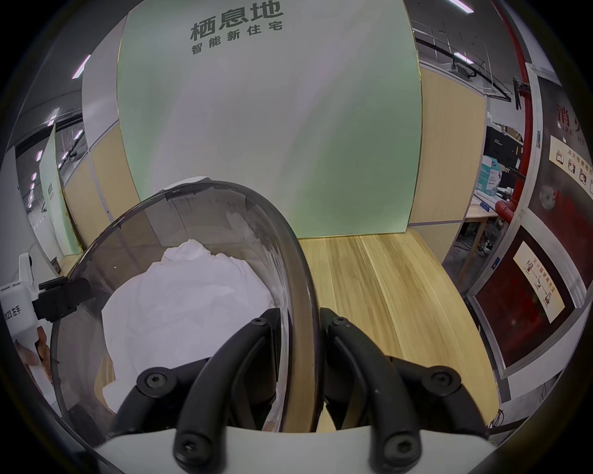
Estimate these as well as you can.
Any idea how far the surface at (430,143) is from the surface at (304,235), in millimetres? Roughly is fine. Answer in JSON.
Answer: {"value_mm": 597}
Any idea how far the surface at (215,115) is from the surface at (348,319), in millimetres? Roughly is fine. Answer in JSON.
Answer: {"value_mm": 697}
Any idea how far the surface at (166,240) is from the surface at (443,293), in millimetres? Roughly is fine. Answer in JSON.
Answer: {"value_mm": 697}
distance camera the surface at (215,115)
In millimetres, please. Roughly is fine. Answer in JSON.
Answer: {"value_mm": 419}
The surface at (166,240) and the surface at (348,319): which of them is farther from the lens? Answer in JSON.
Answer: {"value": "surface at (348,319)"}
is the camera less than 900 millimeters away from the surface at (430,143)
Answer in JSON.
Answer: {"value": true}
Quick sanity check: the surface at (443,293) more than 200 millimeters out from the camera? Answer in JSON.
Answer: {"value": true}
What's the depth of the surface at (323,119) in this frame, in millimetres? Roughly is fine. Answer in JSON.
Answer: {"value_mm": 432}
